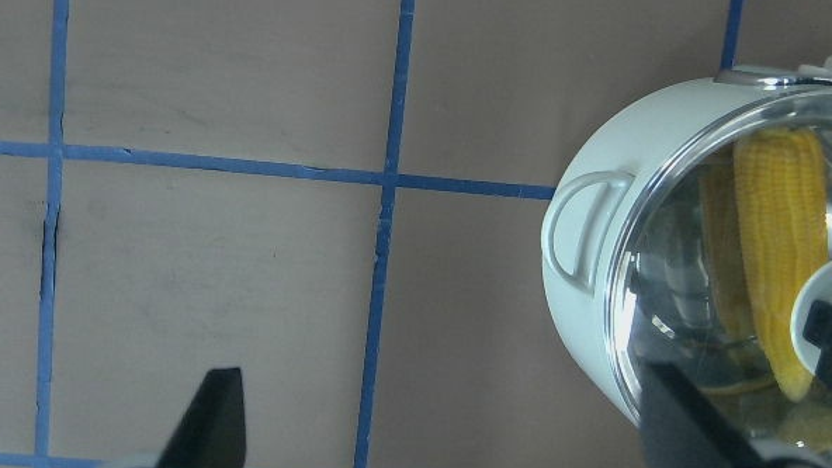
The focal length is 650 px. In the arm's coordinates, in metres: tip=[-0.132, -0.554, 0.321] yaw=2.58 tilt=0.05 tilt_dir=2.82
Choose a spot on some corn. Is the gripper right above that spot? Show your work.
Corn: pixel (780, 165)
Where the gripper would land: (384, 183)
Offset right in the picture: about 0.241 m
Offset up in the picture: about 0.021 m
Picture right, in the arm's axes = (cos(yaw), sin(yaw)) = (cos(2.58), sin(2.58)) = (-0.846, 0.533)
Picture up, in the arm's axes = (-sin(yaw), cos(yaw)) = (-0.533, -0.846)
Move = offset right * picture right + offset up * picture up = 0.241 * (-0.846, 0.533) + 0.021 * (-0.533, -0.846) = (-0.215, 0.111) m
Goal = tip + move = (-0.132, -0.554) + (-0.215, 0.111) = (-0.347, -0.443) m
Length of the move = sqrt((-0.215)^2 + 0.111^2) = 0.242 m
Lined up (within 0.02 m)? 0.242 >= 0.02, so no
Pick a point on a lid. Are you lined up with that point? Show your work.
Lid: pixel (727, 235)
Where the gripper would land: (384, 183)
Offset right in the picture: about 0.235 m
Offset up in the picture: about -0.034 m
Picture right, in the arm's axes = (cos(yaw), sin(yaw)) = (cos(2.58), sin(2.58)) = (-0.846, 0.533)
Picture up, in the arm's axes = (-sin(yaw), cos(yaw)) = (-0.533, -0.846)
Move = offset right * picture right + offset up * picture up = 0.235 * (-0.846, 0.533) + (-0.034) * (-0.533, -0.846) = (-0.181, 0.154) m
Goal = tip + move = (-0.132, -0.554) + (-0.181, 0.154) = (-0.313, -0.400) m
Length of the move = sqrt((-0.181)^2 + 0.154^2) = 0.238 m
Lined up (within 0.02 m)? 0.238 >= 0.02, so no
